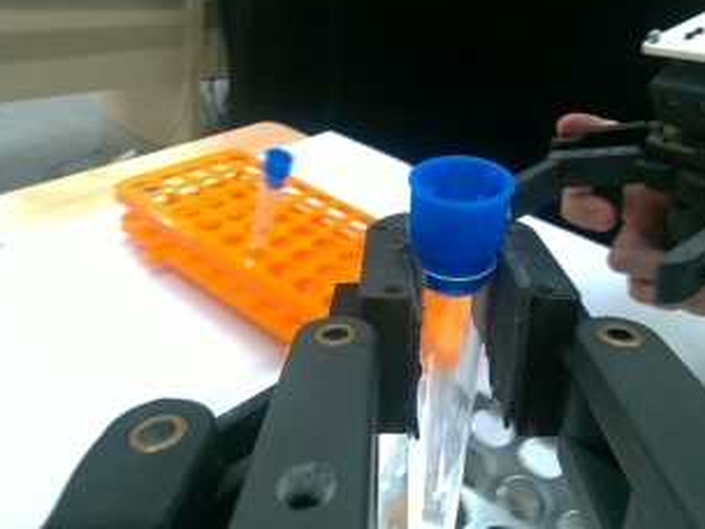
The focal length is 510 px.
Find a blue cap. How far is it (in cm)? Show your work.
Position in the image: (460, 184)
Edge pixels: (461, 156), (461, 293)
Size in the image = 293 - 156 = 137 px
True size ≈ 2.5 cm
Distance = focal length · true size / size in the image = 510 · 2.5 / 137 = 9.3 cm
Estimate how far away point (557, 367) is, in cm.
7.9
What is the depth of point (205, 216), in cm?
35.3
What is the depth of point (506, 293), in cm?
8.6
